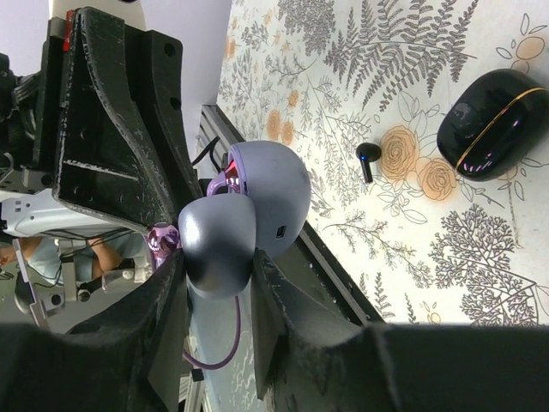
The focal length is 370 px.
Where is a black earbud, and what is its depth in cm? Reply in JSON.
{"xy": [367, 150], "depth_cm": 28.2}
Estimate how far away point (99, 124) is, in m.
0.195
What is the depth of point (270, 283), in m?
0.102
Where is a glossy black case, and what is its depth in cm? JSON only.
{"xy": [501, 116], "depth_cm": 17.5}
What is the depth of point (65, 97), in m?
0.188
